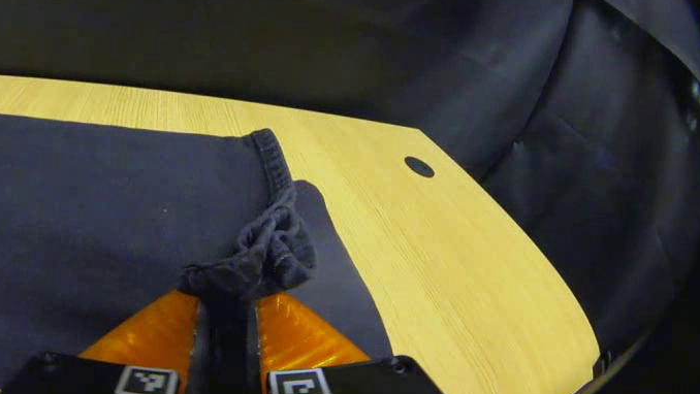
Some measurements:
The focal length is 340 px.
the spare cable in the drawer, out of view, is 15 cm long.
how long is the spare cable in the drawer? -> the spare cable is 15 cm long.
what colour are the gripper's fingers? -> bright orange
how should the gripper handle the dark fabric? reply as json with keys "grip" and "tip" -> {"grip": "gentle but firm pinch", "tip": "move slowly so the cloth doesn't slip or snag"}
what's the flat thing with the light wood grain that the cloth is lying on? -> it's a wooden table top.
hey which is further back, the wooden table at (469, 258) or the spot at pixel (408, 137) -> the spot at pixel (408, 137)
